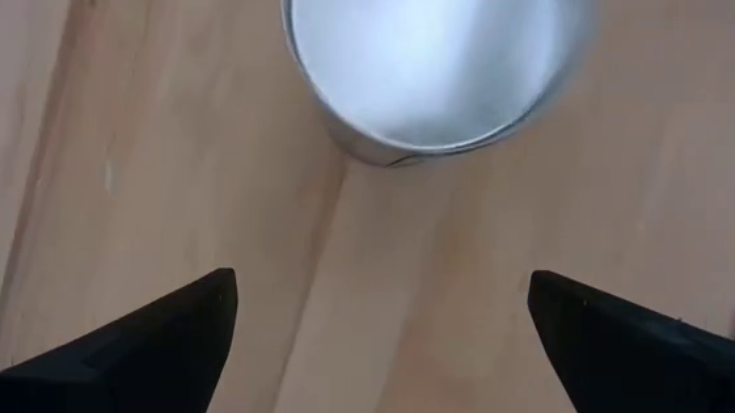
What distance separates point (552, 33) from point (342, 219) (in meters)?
0.121

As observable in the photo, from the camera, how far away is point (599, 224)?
0.679ft

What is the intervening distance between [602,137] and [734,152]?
65mm

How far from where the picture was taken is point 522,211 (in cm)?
20.4

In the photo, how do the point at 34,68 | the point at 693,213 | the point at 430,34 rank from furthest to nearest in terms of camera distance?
1. the point at 693,213
2. the point at 34,68
3. the point at 430,34

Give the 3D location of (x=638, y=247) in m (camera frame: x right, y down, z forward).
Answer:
(0.132, 0.020, 0.209)

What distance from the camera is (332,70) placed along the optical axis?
101 millimetres

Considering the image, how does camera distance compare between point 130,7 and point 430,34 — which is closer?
point 430,34

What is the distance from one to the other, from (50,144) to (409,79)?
176mm

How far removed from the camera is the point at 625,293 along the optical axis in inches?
8.28

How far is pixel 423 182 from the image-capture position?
20.0cm

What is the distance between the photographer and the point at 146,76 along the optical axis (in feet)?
0.617

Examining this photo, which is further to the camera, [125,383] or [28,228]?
[28,228]

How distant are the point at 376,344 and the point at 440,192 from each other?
0.079 m

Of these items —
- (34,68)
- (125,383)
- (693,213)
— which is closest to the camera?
(125,383)

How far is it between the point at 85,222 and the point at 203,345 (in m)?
0.146

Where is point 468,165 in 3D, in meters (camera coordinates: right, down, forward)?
(0.047, -0.019, 0.200)

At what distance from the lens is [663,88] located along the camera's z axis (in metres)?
0.204

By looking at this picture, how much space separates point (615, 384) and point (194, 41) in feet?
0.646

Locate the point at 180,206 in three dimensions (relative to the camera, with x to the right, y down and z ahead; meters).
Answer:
(-0.087, 0.000, 0.193)

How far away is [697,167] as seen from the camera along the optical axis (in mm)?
208

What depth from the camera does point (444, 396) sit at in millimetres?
208

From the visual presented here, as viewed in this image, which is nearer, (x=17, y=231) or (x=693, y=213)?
(x=17, y=231)
